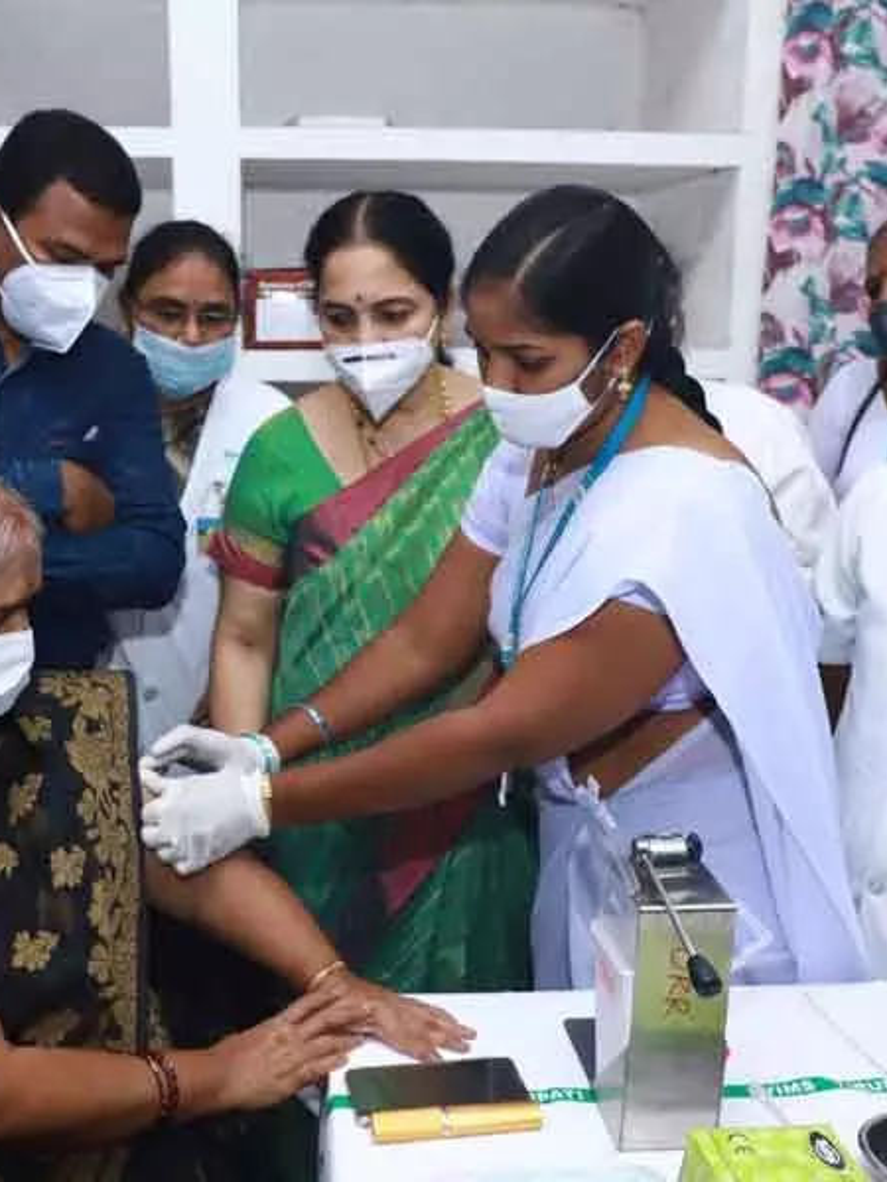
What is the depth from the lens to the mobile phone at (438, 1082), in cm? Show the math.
Edges: (347, 1092), (522, 1077)
True size across the line of sight: about 14.2 cm
Size in pixels = sqrt((522 - 347)^2 + (1092 - 1077)^2) = 176 px
Focal length: about 1280 px
Depth = focal length * true size / size in pixels = 1280 * 14.2 / 176 = 103.3 cm
